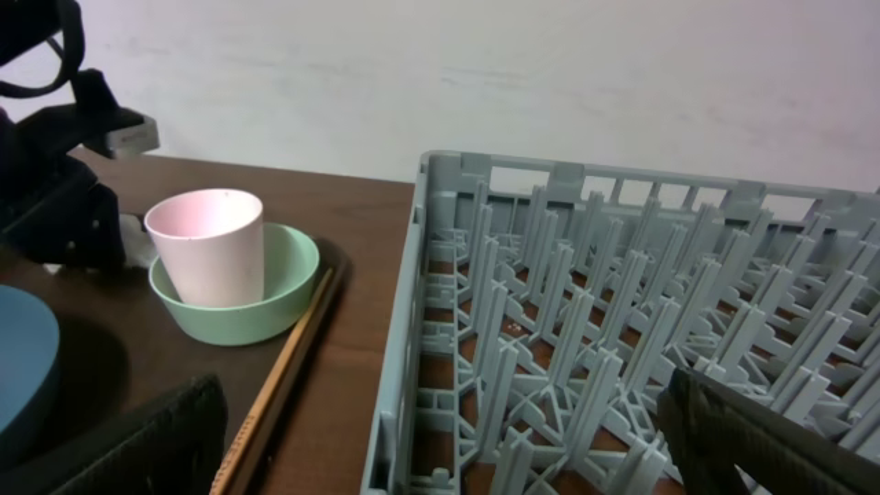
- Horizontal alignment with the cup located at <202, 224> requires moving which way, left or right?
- Left.
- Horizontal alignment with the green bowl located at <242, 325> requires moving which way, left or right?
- Left.
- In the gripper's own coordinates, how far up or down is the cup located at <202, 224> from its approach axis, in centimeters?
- Down by 5.3 cm.
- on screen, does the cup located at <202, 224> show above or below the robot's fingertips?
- Above.
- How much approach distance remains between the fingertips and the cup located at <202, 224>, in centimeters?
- 23.7 cm.
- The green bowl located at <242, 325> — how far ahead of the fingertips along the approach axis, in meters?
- 0.182 m.
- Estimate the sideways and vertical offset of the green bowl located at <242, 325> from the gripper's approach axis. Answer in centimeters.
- Left by 13.4 cm and down by 10.5 cm.
